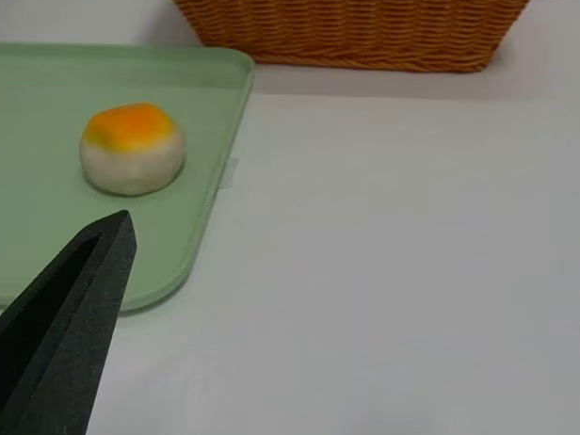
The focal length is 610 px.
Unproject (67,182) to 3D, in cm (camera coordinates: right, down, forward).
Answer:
(-13.5, -2.1, 38.0)

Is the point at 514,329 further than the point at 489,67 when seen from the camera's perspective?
No

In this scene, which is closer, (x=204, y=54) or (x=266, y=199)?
(x=266, y=199)

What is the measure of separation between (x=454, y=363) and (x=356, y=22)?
0.275 metres

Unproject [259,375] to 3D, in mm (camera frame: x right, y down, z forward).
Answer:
(-14, 71, 271)

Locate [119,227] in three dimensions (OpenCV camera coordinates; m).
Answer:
(-0.031, 0.002, 0.112)

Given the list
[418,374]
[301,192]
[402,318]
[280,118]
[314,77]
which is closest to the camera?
[418,374]

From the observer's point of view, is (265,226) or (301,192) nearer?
(265,226)

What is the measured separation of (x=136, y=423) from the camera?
0.254m

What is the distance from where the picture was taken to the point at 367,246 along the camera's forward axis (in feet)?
1.093

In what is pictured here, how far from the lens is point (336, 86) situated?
46.8 cm

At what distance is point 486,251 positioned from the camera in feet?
1.075

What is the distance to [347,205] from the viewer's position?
0.361 metres

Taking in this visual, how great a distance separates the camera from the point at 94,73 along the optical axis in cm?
48.6

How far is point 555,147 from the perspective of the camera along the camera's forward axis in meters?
0.400

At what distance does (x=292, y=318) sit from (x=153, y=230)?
0.100 m

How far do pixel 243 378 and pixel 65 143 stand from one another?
226 mm

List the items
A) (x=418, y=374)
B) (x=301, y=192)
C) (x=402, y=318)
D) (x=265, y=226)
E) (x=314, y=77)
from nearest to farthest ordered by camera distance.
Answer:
(x=418, y=374) < (x=402, y=318) < (x=265, y=226) < (x=301, y=192) < (x=314, y=77)

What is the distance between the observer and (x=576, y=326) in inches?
11.24

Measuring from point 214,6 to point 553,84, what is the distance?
0.857ft

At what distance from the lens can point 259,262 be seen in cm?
32.6

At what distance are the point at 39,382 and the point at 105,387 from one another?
205 mm

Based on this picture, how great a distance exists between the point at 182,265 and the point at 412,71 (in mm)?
266
